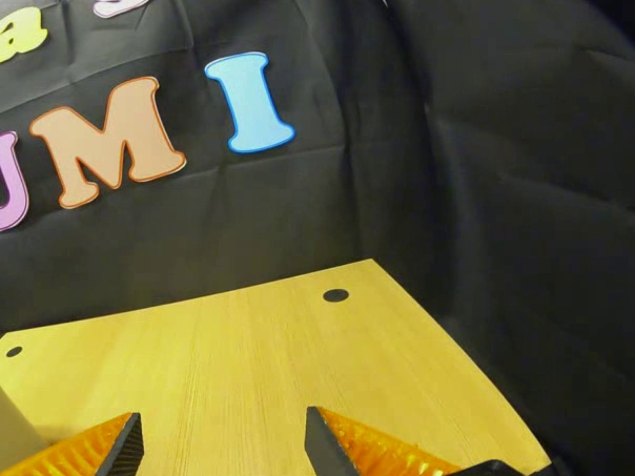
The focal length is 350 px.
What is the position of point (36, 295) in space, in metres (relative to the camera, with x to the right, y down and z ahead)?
(-0.805, 0.162, 0.751)

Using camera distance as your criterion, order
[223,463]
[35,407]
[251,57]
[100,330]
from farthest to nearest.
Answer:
[251,57], [100,330], [35,407], [223,463]

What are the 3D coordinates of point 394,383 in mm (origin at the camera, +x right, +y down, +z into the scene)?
(121, 219, 444)

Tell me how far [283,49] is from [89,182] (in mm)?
648

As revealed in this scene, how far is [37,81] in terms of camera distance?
622 millimetres

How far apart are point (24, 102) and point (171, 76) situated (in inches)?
16.28

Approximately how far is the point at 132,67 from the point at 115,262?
60.8 cm

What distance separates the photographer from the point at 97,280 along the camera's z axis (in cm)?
80.2

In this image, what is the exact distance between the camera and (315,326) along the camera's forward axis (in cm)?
62.1

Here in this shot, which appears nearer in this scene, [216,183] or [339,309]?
[339,309]

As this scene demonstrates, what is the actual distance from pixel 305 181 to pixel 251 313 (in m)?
0.409

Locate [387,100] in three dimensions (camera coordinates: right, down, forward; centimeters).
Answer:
(22.1, -43.7, 90.1)

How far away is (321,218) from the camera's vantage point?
92.1 cm

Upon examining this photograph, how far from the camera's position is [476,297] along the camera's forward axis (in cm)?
100.2

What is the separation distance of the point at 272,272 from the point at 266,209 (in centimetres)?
19.2

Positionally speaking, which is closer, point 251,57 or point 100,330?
point 100,330

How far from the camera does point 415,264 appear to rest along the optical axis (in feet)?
3.426

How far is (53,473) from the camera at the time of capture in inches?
2.37

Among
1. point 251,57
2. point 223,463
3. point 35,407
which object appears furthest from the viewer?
point 251,57

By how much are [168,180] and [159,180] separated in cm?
2.4

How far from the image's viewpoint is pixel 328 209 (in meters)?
0.922

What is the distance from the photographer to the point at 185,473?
285mm

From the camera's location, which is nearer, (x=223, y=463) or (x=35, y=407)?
(x=223, y=463)
